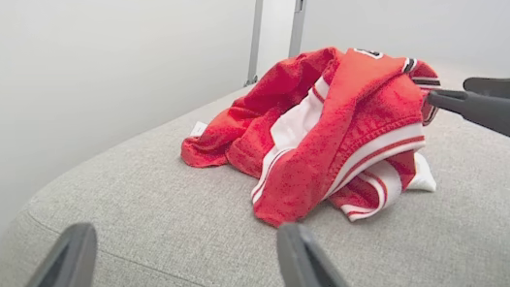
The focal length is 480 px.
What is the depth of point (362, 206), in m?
0.358
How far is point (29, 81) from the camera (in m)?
0.728
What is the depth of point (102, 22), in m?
0.838
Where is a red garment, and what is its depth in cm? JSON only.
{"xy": [320, 134], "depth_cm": 33.1}
